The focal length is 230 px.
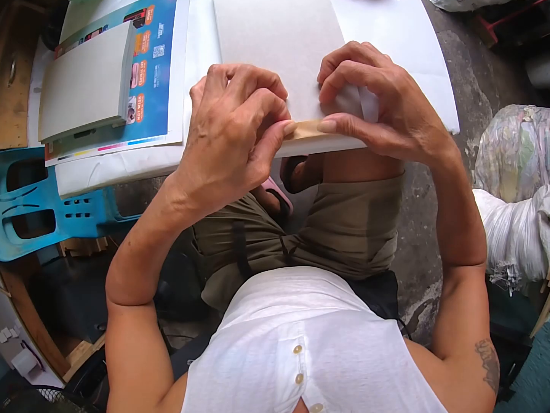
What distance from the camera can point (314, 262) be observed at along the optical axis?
0.452 metres

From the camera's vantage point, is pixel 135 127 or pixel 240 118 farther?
pixel 135 127

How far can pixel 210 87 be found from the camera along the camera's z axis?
0.183 m

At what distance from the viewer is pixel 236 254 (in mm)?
469

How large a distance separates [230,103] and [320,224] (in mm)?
312

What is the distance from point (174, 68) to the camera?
0.726 ft

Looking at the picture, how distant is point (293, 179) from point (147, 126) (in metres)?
0.494

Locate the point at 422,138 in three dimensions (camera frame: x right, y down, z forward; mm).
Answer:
(127, -57, 165)

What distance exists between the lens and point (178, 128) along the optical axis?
0.231m

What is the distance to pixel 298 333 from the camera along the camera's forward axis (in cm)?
25.8

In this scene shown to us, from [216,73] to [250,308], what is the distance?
1.133ft

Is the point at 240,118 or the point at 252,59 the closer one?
the point at 240,118

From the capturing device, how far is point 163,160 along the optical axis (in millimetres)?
242

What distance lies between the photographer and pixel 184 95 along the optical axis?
0.744 ft

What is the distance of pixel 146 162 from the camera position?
0.797ft

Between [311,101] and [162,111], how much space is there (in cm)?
16.7

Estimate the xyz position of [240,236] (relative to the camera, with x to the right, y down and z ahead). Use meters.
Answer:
(-0.069, 0.060, 0.464)

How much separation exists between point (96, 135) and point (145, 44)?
0.451 feet

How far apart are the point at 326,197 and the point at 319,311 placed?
7.86 inches

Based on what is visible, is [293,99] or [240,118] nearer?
[240,118]

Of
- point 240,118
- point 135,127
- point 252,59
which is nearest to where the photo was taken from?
point 240,118

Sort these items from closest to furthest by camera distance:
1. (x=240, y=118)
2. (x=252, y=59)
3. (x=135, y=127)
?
(x=240, y=118) < (x=252, y=59) < (x=135, y=127)

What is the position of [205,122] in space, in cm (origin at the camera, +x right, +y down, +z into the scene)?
(-5.6, -6.9, 17.6)
